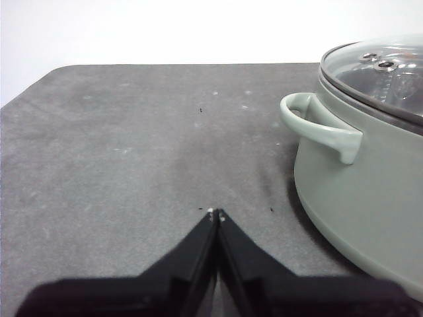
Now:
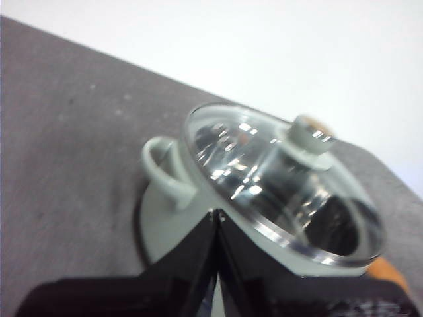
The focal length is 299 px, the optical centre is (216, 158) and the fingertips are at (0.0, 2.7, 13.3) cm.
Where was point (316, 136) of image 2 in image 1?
out of view
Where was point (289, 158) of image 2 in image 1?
out of view
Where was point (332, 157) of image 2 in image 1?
out of view
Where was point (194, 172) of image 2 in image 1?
[353, 113]
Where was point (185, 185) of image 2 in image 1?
[345, 131]
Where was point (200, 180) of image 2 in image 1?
[365, 118]
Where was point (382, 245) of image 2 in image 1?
out of view
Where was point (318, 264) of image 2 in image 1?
out of view
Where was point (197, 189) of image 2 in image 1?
[363, 132]
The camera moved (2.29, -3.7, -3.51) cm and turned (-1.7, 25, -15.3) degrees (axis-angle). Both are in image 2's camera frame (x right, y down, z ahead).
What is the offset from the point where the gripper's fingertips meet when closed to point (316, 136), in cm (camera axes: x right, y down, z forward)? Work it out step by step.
In image 1: out of view, so can't triangulate
Depth by eye: about 28.3 cm
Right of the camera = (x - centre x) * depth / focal length = (316 - 216) * 28.3 / 299 = 9.5 cm
Down from the camera = (y - centre y) * depth / focal length = (136 - 158) * 28.3 / 299 = -2.1 cm
Offset = (right, down, depth) - fingertips = (9.5, -2.1, 28.3) - (0.0, 2.7, 13.3) = (9.5, -4.8, 15.0) cm
Is that point where the fingertips would close? no
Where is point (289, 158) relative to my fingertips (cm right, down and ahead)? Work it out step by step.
In image 1: out of view, so can't triangulate
Depth by eye: about 32.4 cm
Right of the camera = (x - centre x) * depth / focal length = (289 - 216) * 32.4 / 299 = 7.9 cm
Down from the camera = (y - centre y) * depth / focal length = (158 - 158) * 32.4 / 299 = 0.0 cm
Offset = (right, down, depth) - fingertips = (7.9, 0.0, 32.4) - (0.0, 2.7, 13.3) = (7.9, -2.7, 19.1) cm
Is that point where the fingertips would close? no
